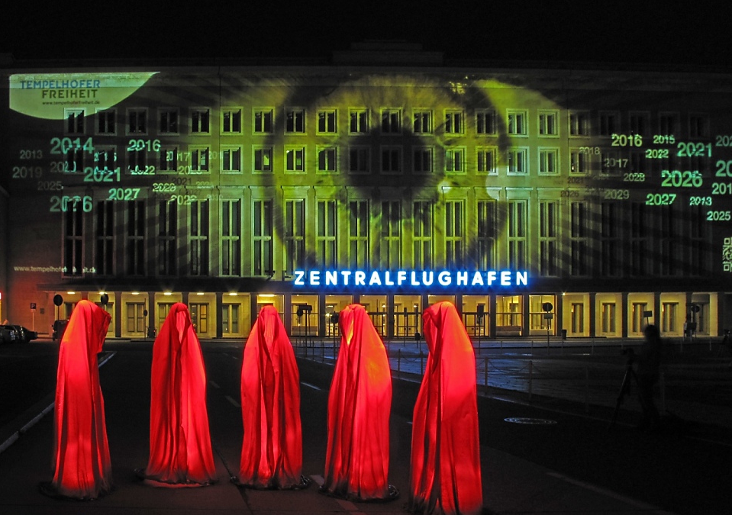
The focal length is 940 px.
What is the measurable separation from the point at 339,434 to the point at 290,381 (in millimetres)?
836

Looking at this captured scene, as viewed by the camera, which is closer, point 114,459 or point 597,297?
point 114,459

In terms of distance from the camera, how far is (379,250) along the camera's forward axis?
246 ft

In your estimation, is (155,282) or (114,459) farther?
(155,282)

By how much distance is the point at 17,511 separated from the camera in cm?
797

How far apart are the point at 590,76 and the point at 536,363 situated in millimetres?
42280

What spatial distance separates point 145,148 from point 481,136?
2652 centimetres

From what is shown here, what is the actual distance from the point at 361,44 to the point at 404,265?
18416 millimetres

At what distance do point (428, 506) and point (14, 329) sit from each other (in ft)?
183

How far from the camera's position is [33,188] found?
7380 cm

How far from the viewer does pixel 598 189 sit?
75576 mm

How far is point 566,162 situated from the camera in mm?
75280

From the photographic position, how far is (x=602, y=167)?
248ft

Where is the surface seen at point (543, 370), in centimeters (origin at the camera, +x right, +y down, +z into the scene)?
(635, 403, 3359)

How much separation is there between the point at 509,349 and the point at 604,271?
25.3m

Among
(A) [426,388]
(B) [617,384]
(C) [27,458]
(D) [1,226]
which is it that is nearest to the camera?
(A) [426,388]

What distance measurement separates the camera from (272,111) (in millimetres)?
74566

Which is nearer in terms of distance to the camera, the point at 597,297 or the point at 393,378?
the point at 393,378

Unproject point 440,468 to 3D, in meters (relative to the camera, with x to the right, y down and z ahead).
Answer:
(0.62, 1.76, 7.86)

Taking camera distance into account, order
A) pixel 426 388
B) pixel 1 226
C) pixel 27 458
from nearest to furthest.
1. pixel 426 388
2. pixel 27 458
3. pixel 1 226

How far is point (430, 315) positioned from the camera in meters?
8.25

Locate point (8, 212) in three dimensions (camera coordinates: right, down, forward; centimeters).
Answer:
(-2786, -351, 7355)

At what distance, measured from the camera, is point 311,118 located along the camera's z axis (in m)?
74.4
